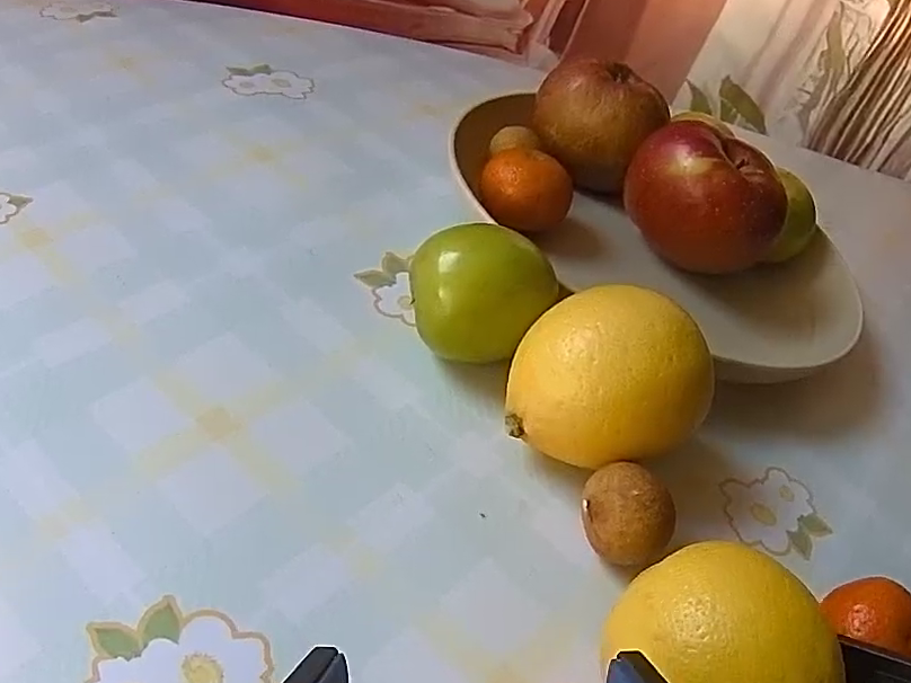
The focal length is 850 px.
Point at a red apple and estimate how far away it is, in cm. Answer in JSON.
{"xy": [699, 192], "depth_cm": 31.0}
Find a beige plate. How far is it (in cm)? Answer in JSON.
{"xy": [774, 324], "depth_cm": 35.2}
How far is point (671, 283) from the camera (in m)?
0.346
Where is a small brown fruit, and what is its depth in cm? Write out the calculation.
Pixel: (630, 516)
Endpoints: (582, 522), (673, 507)
Size in pixels = sqrt((673 - 582)**2 + (522 - 507)**2) = 92 px
Physical size ~ 2.6 cm
Distance from the camera = focal length * physical size / size in pixels = 850 * 2.6 / 92 = 24.0 cm
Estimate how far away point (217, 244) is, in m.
0.284
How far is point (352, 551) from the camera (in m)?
0.221
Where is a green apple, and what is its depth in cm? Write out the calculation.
Pixel: (479, 283)
Endpoints: (412, 304), (556, 280)
Size in pixels = sqrt((556 - 412)**2 + (304 - 280)**2) = 146 px
Physical size ~ 4.6 cm
Distance from the camera = focal length * physical size / size in pixels = 850 * 4.6 / 146 = 26.8 cm
